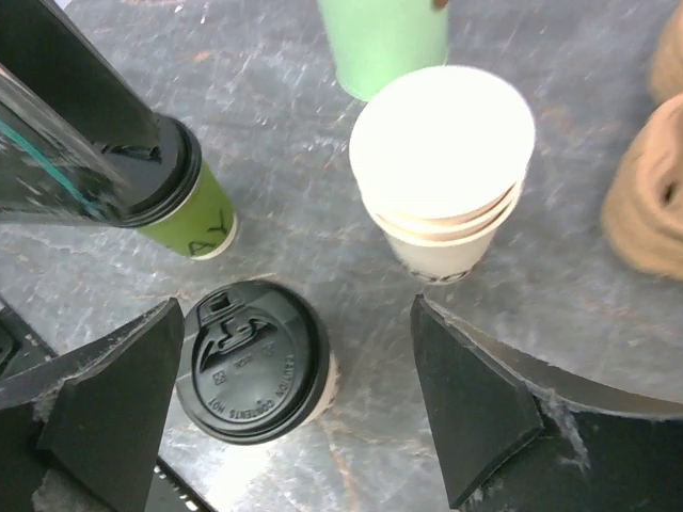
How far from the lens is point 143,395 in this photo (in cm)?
10.7

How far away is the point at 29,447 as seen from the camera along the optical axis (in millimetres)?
62

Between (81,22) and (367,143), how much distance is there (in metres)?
0.549

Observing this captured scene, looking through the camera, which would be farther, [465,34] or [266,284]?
[465,34]

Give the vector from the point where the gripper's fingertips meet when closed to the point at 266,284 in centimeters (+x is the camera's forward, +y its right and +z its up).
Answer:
(10.8, -2.8, 0.1)

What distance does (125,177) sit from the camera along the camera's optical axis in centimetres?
30.7

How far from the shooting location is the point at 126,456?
9.7cm

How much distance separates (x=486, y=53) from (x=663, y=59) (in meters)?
0.143

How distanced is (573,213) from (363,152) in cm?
20.0

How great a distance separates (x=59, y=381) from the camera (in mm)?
77

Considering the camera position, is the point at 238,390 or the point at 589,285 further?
the point at 589,285

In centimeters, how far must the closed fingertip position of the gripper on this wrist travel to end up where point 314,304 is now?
22.4

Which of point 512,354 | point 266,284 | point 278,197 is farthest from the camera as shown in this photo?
point 278,197

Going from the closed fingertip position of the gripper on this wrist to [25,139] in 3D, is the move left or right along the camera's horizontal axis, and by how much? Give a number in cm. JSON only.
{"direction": "left", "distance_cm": 6.1}

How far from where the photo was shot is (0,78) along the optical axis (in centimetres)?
9.7

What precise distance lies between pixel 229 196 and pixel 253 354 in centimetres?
22.3

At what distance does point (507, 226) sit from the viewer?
14.40 inches

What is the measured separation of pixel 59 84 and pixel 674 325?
37.3 cm

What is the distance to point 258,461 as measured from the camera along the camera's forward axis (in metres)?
0.334

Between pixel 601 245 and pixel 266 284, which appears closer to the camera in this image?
pixel 266 284

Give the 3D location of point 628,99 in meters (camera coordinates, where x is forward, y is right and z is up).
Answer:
(0.385, 0.226, 0.124)

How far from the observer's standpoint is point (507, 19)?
0.439m

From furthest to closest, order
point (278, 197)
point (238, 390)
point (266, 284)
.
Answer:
point (278, 197) > point (266, 284) > point (238, 390)

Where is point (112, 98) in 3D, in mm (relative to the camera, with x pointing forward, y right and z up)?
(166, -86, 59)

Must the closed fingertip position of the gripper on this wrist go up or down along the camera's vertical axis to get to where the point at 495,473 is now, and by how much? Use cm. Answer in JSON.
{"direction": "down", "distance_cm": 2.3}

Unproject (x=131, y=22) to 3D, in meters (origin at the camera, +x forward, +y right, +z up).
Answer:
(0.555, -0.264, 0.293)

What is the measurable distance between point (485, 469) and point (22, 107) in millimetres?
128
